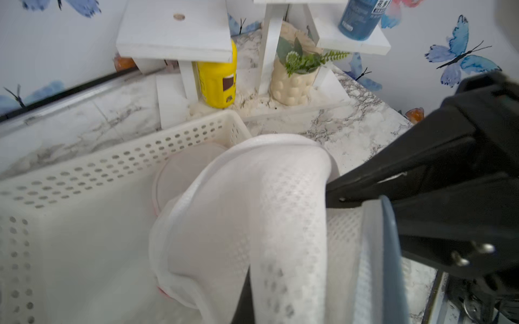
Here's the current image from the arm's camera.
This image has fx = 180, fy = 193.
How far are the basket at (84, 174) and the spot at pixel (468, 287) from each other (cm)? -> As the crow flies, the basket at (84, 174) to the spot at pixel (468, 287) is 64.1 centimetres.
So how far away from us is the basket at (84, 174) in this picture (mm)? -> In camera coordinates, the basket at (84, 174) has a depth of 253 millimetres.
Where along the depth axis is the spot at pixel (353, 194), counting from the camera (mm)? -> The spot at pixel (353, 194) sits 95 millimetres from the camera.
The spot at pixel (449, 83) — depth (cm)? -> From the viewpoint of this photo, the spot at pixel (449, 83) is 47.2 centimetres away.
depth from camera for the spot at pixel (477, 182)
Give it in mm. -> In this image, the depth of the spot at pixel (477, 182) is roughly 70 millimetres.
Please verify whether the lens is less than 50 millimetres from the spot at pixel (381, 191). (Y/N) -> N
